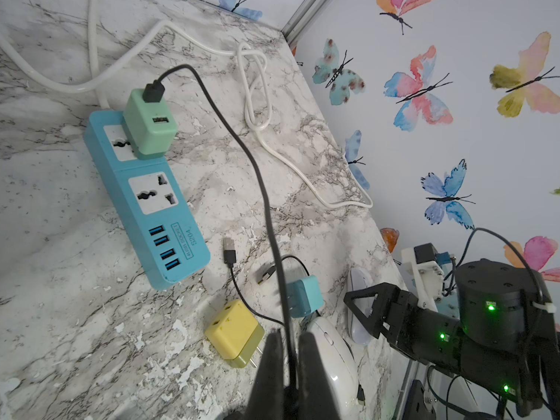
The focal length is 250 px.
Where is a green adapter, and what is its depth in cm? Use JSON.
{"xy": [150, 125], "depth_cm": 20.4}
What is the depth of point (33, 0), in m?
0.25
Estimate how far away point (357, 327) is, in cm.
38.5
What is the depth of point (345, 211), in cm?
51.5
